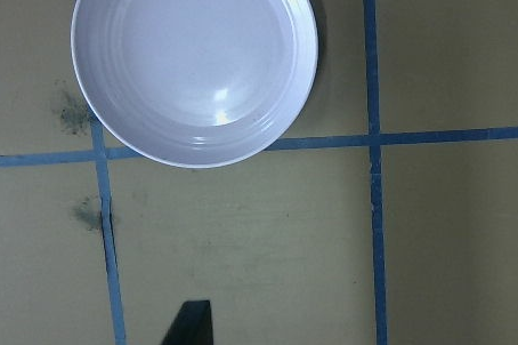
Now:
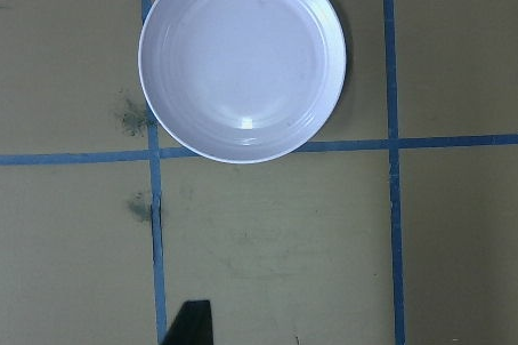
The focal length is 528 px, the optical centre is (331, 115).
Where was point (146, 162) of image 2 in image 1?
[92, 164]
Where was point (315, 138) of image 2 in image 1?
[285, 135]
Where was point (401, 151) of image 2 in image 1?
[382, 148]
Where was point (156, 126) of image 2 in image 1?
[99, 124]
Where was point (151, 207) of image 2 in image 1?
[100, 214]
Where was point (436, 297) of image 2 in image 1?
[422, 305]
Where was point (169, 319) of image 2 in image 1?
[128, 333]
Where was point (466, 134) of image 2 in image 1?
[457, 127]
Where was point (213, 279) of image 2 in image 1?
[175, 290]
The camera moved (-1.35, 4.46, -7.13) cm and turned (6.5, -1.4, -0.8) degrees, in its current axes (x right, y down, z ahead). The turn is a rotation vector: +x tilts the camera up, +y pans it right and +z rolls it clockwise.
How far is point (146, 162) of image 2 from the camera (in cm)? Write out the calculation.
In image 1: (92, 164)
Lens distortion: small
Without the rotation = (92, 164) rotated by (-6.5, 1.4, 0.8) degrees = (102, 221)
Shift in y = 221 − 162 = 59 px
Pixels from centre = 221 − 115 = 106 px
Depth = (focal length × move down − pixels from centre × move ahead) / shift = (528 × 4.46 − 106 × (-7.13)) / 59 = (2354.88 − (-755.78)) / 59 = 3110.66 / 59 = 52.7 cm
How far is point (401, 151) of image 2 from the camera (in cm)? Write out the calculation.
In image 1: (382, 148)
Lens distortion: small
Without the rotation = (382, 148) rotated by (-6.5, 1.4, 0.8) degrees = (395, 210)
Shift in y = 210 − 151 = 59 px
Pixels from centre = 210 − 115 = 95 px
Depth = (focal length × move down − pixels from centre × move ahead) / shift = (528 × 4.46 − 95 × (-7.13)) / 59 = (2354.88 − (-677.35)) / 59 = 3032.23 / 59 = 51.4 cm
